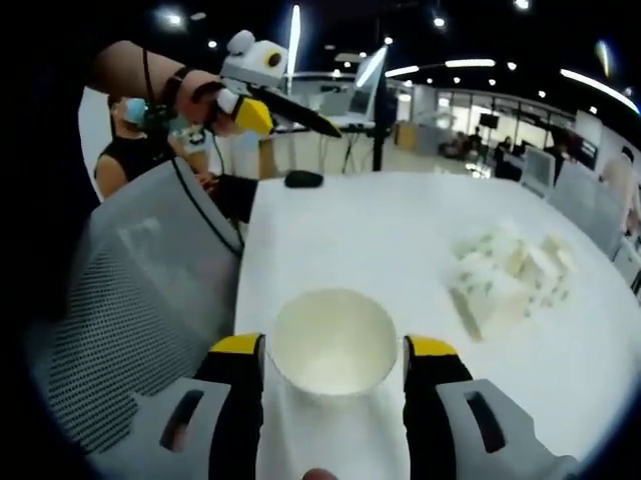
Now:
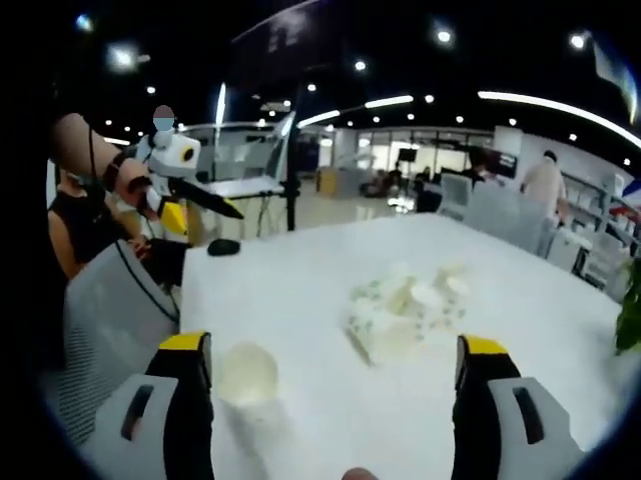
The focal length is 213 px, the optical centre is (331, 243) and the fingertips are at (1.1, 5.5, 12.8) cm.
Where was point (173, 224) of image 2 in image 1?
[254, 118]
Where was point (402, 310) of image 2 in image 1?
[520, 274]
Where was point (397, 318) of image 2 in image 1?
[516, 283]
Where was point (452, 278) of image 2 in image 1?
[561, 251]
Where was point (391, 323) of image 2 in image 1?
[514, 287]
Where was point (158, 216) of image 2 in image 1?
[232, 118]
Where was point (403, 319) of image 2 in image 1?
[521, 285]
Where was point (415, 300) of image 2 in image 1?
[535, 264]
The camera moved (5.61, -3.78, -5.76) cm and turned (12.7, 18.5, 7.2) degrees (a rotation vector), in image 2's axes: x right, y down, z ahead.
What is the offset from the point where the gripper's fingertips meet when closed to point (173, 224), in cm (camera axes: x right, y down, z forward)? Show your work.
Match in image 1: (254, 118)
Lens distortion: too large to triangulate
Depth ≈ 19.5 cm
Right of the camera ≈ -18.2 cm
Down from the camera ≈ -2.2 cm
Offset = (right, down, depth) − fingertips = (-18.2, -2.2, 19.5) − (1.1, 5.5, 12.8) = (-19.3, -7.7, 6.7) cm
Between the fingers? no
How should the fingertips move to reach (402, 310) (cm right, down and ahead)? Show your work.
Match in image 1: (520, 274)
Lens distortion: too large to triangulate
Depth ≈ 27.6 cm
Right of the camera ≈ 9.8 cm
Down from the camera ≈ 9.4 cm
Offset = (right, down, depth) − fingertips = (9.8, 9.4, 27.6) − (1.1, 5.5, 12.8) = (8.7, 3.9, 14.8) cm
Between the fingers? no
